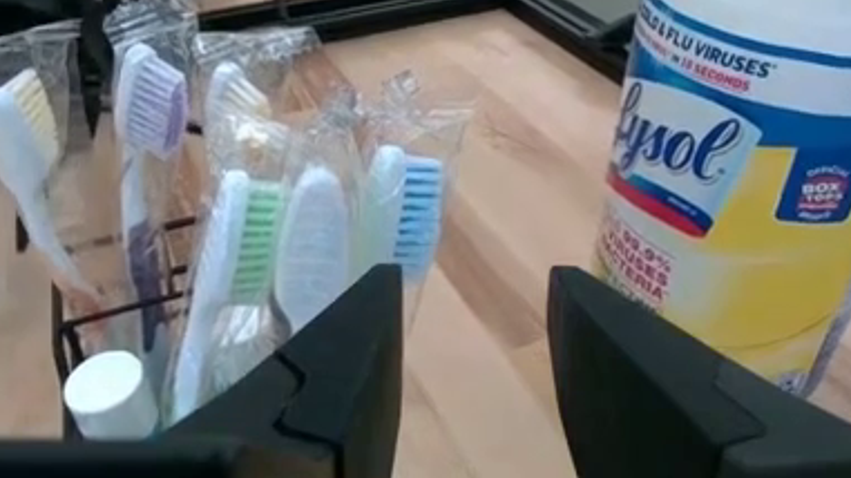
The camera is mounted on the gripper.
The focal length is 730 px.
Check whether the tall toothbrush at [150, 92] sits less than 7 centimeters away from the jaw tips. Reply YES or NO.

NO

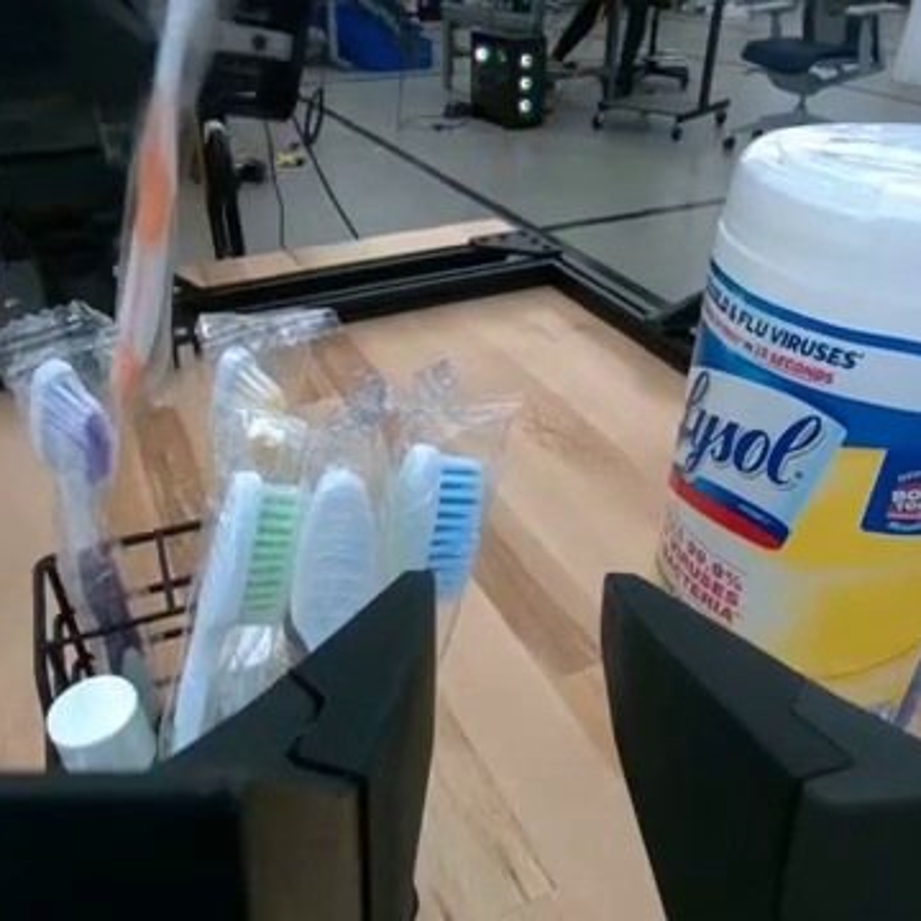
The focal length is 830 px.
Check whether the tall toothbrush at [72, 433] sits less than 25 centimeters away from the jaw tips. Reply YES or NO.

YES

